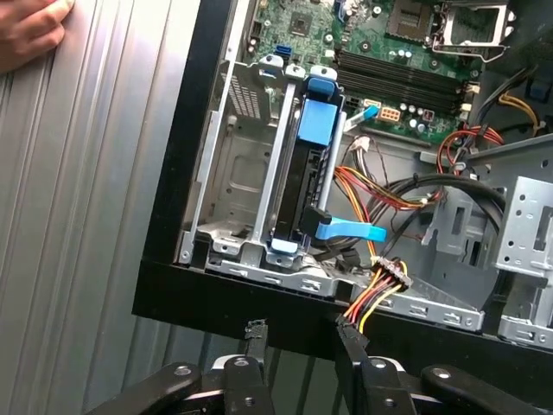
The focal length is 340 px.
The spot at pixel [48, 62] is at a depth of 37.3 cm.
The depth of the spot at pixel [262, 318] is 20.4 cm.
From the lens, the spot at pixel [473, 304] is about 28.3 cm away.
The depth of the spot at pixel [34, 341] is 38.0 cm.
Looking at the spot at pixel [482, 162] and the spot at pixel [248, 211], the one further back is the spot at pixel [248, 211].
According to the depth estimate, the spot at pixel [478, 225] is 31.8 cm from the camera.
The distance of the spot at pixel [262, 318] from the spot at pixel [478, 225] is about 23.4 cm.
